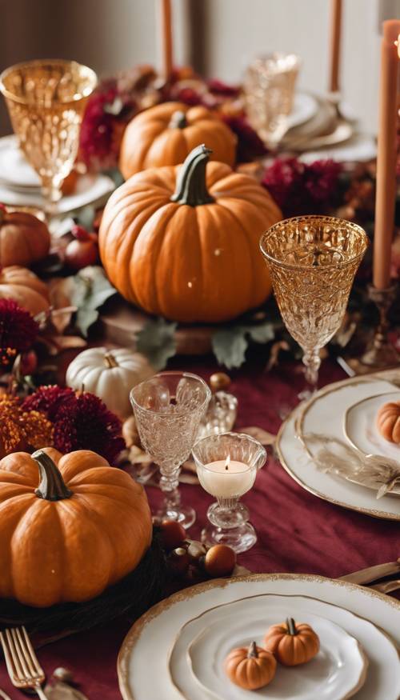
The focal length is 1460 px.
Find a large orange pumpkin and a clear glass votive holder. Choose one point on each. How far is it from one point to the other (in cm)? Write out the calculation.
Large orange pumpkin: at (189, 240), depth ~ 155.4 cm
Clear glass votive holder: at (229, 486), depth ~ 129.3 cm
Offset in the image plane ~ 24.0 cm
Depth offset = 155.4 - 129.3 = 26.1 cm
Straight-line distance = sqrt(offset in the image plane**2 + depth offset**2) = sqrt(24.0**2 + 26.1**2) = 35.5 cm
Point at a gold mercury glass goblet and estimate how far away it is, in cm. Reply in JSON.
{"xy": [313, 278], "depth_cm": 136.0}
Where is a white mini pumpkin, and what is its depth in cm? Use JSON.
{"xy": [109, 375], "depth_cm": 148.3}
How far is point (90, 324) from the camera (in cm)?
162.0
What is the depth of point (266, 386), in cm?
154.2
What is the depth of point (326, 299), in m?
1.381
